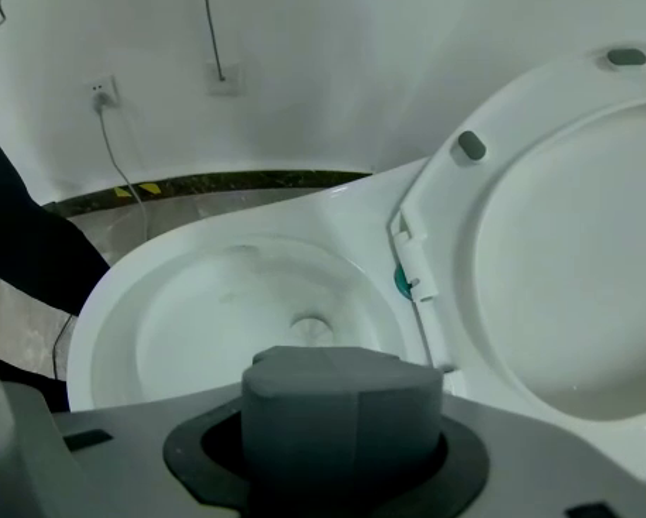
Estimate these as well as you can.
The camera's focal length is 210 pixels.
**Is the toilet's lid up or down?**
The toilet's lid is up.

**Check whether the distance from the camera to the bowl located at [161, 328] exceeds 56 centimetres.**
no

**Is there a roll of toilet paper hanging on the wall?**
No, there's no toilet paper roll on the wall.

**What is the distance between the camera and the spot at [200, 336]? Answer in a sentence.**
The spot at [200, 336] sits 28.1 centimetres from the camera.

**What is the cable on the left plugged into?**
A wall socket

